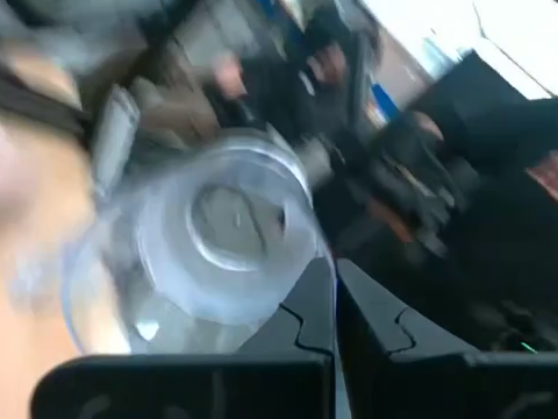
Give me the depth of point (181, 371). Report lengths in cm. Roughly 3.5 cm
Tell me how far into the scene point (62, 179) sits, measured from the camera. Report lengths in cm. Roughly 51.7 cm
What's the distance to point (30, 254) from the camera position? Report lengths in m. Roughly 0.417 m
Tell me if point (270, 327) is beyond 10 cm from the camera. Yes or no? No
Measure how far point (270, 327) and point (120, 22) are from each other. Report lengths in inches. Roughly 20.9 in
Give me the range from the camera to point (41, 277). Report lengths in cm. Roughly 40.9 cm
